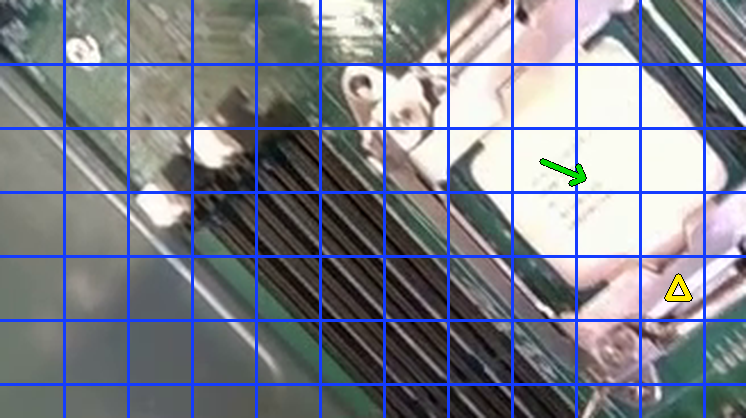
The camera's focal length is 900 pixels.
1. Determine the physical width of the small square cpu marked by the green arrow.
roughly 1.6 in
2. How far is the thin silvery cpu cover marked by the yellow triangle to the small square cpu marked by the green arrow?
roughly 1.2 in
